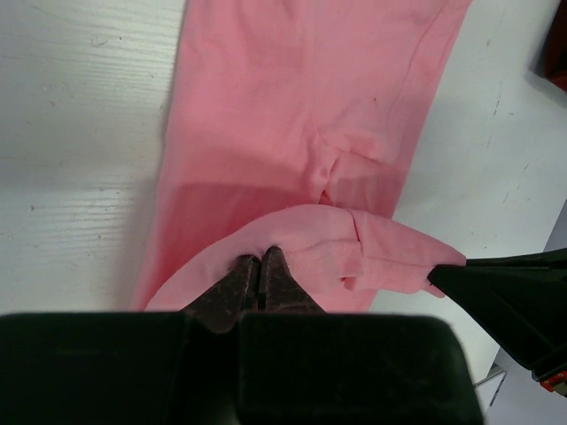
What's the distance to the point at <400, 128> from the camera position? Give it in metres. 0.284m
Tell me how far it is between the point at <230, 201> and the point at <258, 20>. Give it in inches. 4.2in
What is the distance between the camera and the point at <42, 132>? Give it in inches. 6.5in
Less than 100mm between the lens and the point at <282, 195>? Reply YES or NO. NO
